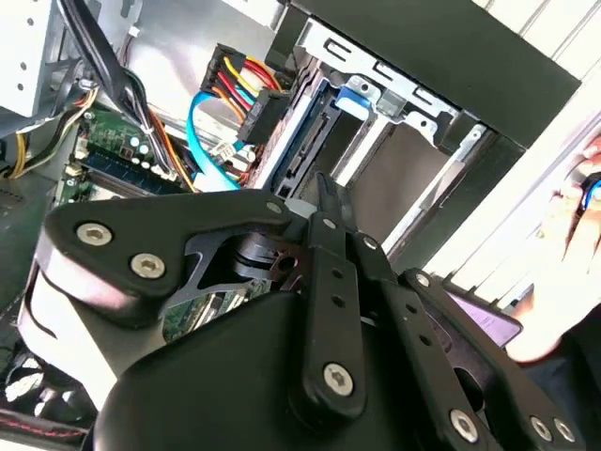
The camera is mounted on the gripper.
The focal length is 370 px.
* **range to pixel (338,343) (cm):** 7.1
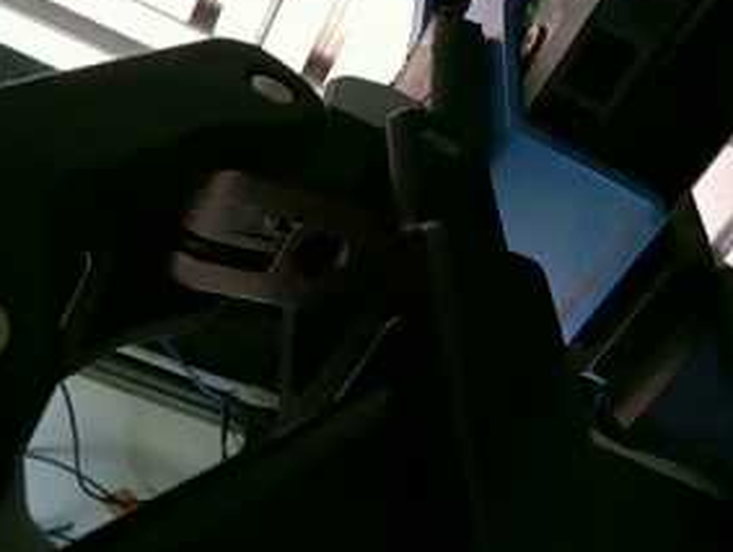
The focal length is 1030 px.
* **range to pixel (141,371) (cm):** 140.0
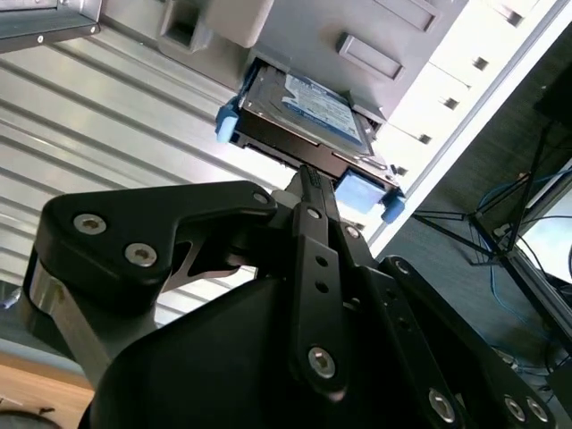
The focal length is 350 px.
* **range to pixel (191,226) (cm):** 9.2
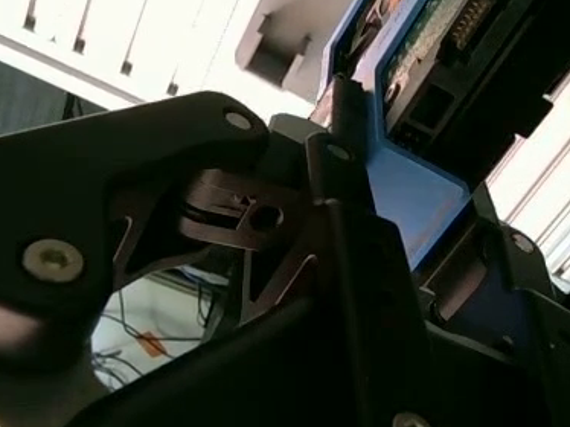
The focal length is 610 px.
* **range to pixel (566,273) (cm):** 56.2
